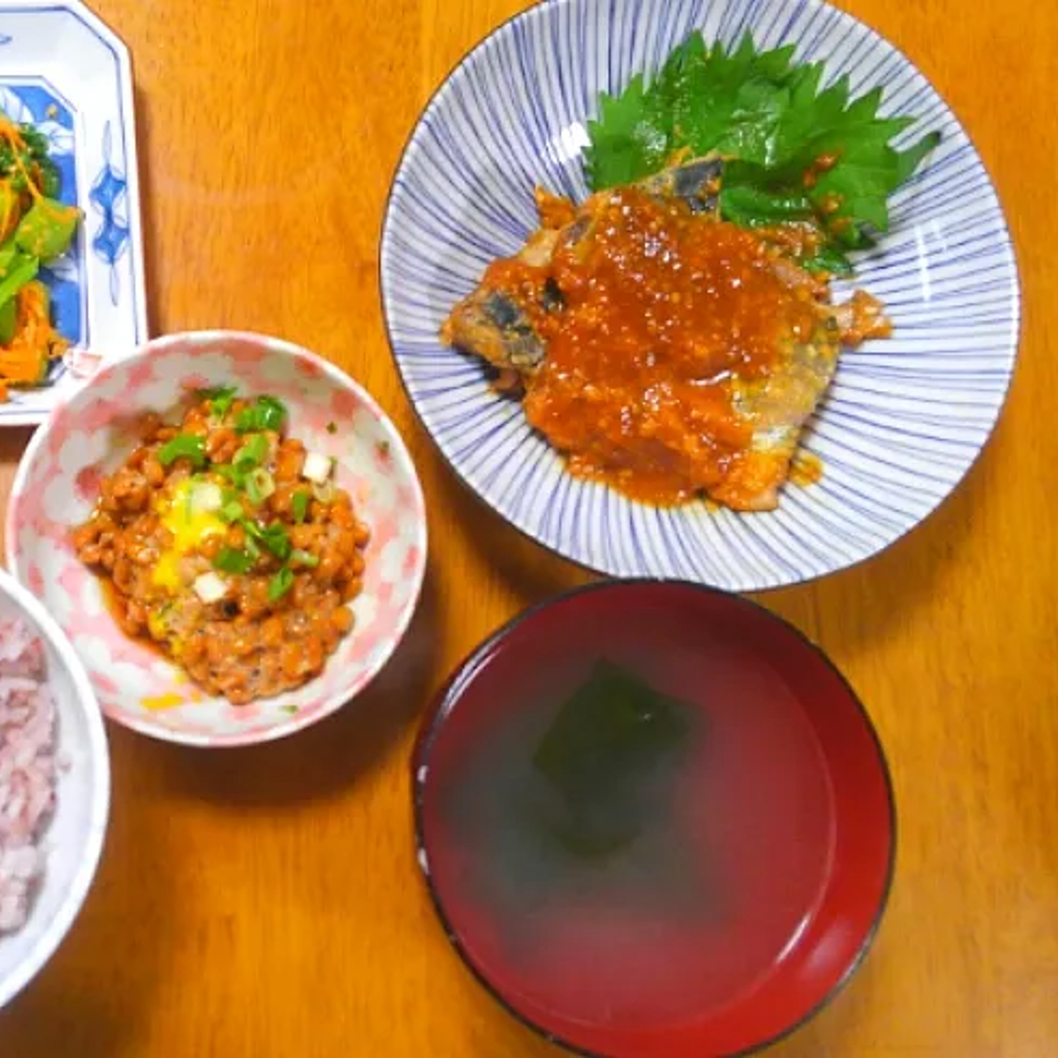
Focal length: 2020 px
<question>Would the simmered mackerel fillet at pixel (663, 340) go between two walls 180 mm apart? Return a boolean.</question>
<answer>True</answer>
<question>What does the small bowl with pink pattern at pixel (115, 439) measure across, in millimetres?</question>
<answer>That'd be about 97 mm.</answer>
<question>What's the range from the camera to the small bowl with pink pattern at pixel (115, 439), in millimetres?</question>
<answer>About 481 mm from the camera.</answer>
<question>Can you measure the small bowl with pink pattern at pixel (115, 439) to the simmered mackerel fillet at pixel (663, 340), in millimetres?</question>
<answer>Straight line: 133 mm.</answer>
